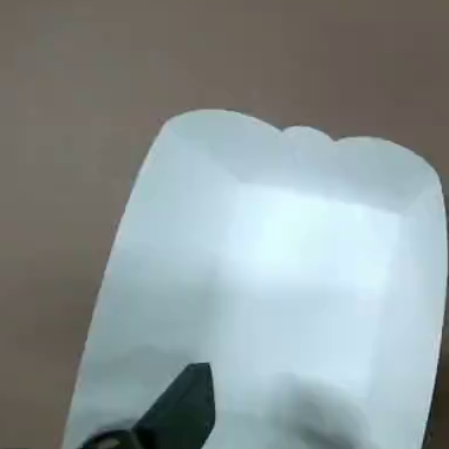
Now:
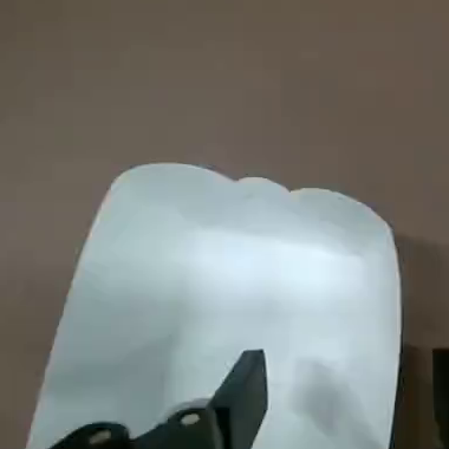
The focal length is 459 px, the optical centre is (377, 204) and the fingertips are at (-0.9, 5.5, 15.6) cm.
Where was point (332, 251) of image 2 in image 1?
[377, 209]
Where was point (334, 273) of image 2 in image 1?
[377, 239]
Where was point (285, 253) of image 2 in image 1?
[325, 213]
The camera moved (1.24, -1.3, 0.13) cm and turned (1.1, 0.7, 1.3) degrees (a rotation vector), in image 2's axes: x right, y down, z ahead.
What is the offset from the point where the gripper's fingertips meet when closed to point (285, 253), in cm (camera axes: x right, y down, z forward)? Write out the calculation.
Same point in image 1: (325, 213)
Lens distortion: small
With the camera's turn undone = (325, 213) rotated by (-1.1, -0.7, -1.3) degrees = (320, 223)
Shift in x = 320 − 285 = 35 px
Pixels from centre = 320 − 377 = -57 px
Depth = (focal length × move right − pixels from centre × move ahead) / shift = (459 × 1.24 − (-57) × 0.13) / 35 = (569.16 − (-7.41)) / 35 = 576.57 / 35 = 16.5 cm
Right of the camera = (x − centre x) × depth / focal length = (285 − 377) × 16.5 / 459 = -3.3 cm
Down from the camera = (y − centre y) × depth / focal length = (253 − 204) × 16.5 / 459 = 1.8 cm
Offset = (right, down, depth) − fingertips = (-3.3, 1.8, 16.5) − (-0.9, 5.5, 15.6) = (-2.4, -3.7, 0.9) cm
Would closing now pinch that exact spot? no
